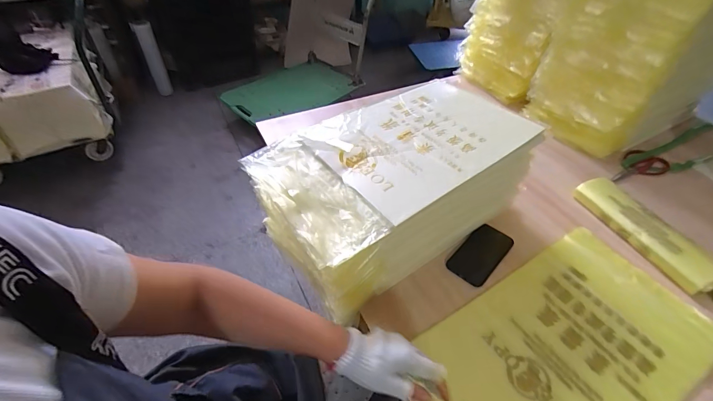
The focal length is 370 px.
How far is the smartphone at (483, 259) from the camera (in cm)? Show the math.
Edges: (498, 230), (461, 278)
Physical size across the line of sight ≈ 13.0 cm
Size in pixels = √((498 − 461)² + (278 − 230)²) = 61 px
Distance = focal length × physical size / size in pixels = 370 × 13.0 / 61 = 78.9 cm
